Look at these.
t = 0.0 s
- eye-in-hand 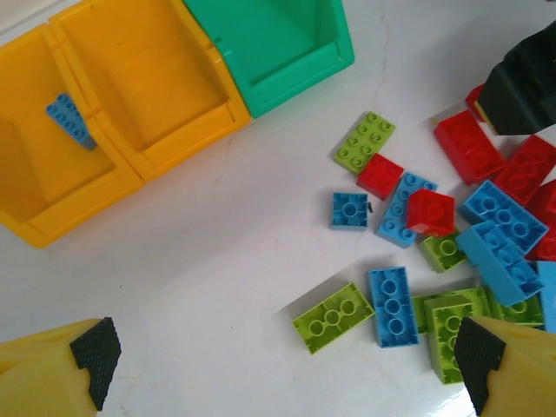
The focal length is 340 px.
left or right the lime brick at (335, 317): Right.
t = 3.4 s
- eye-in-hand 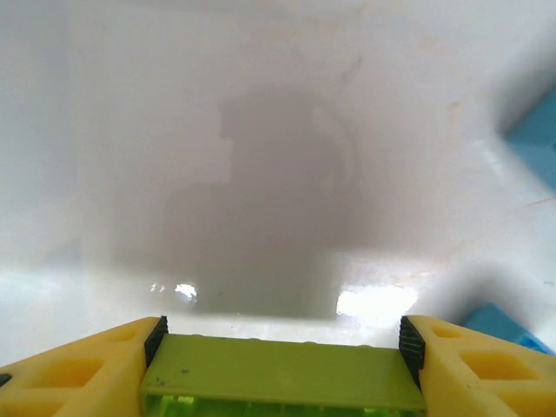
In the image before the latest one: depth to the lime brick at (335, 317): 11 in.
